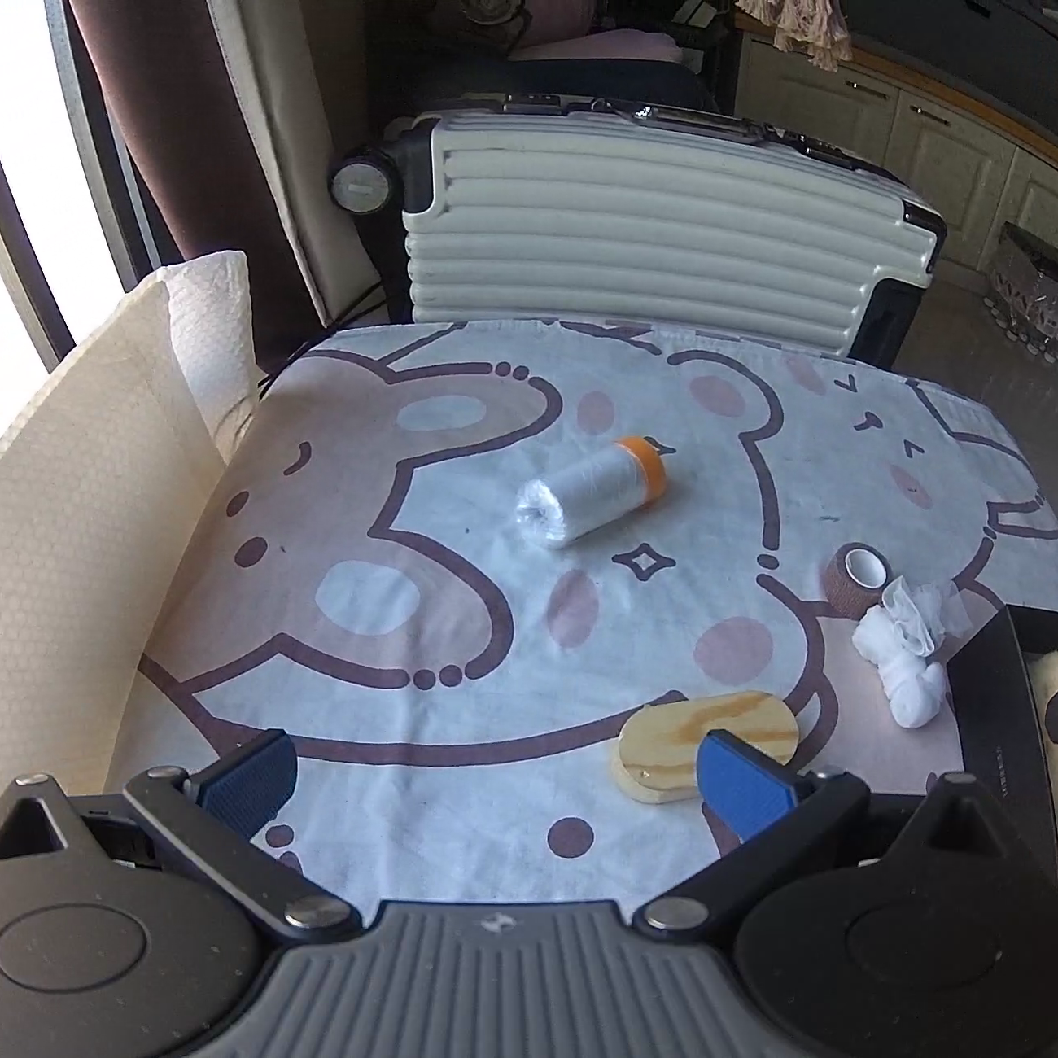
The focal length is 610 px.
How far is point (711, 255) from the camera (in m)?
0.426
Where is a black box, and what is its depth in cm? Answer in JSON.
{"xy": [995, 717], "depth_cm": 24.7}
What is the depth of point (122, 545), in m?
0.324
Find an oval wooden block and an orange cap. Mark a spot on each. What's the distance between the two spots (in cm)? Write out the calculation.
Oval wooden block: pixel (669, 741), depth ≈ 26.8 cm
Orange cap: pixel (646, 468), depth ≈ 35.0 cm
Gap in the image plane ≈ 14.3 cm
Depth gap = 35.0 - 26.8 = 8.2 cm
Straight-line distance = √(gap in the image plane² + depth gap²) = √(14.3² + 8.2²) = 16.5 cm
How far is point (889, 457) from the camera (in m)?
0.412
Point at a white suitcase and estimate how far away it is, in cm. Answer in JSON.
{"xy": [645, 220], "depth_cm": 41.0}
